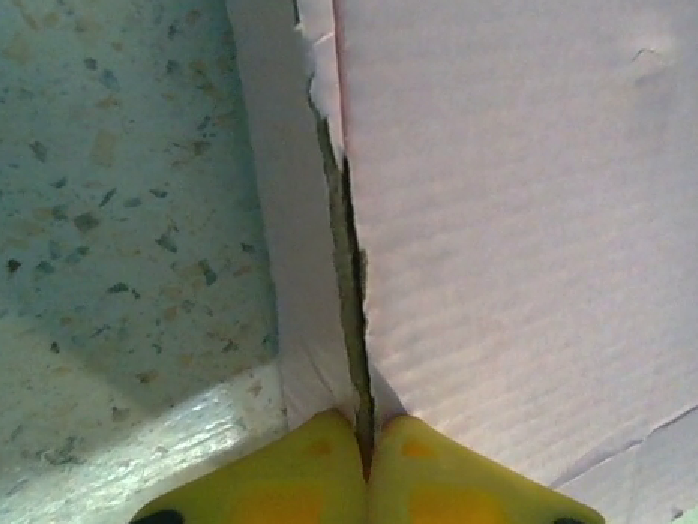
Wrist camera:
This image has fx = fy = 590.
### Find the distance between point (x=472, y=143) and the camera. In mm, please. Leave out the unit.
83

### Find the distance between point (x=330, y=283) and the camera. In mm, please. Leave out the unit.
78

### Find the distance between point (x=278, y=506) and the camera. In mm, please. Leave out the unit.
69

